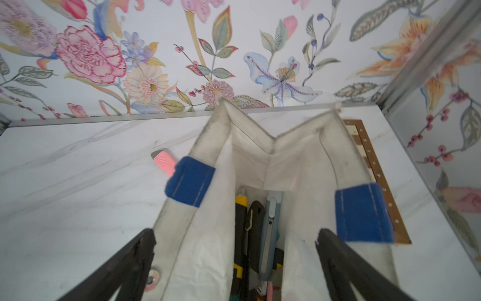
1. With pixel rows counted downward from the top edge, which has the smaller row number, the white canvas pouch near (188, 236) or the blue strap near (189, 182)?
The blue strap
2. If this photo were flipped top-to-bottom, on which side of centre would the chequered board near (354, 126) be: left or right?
Right
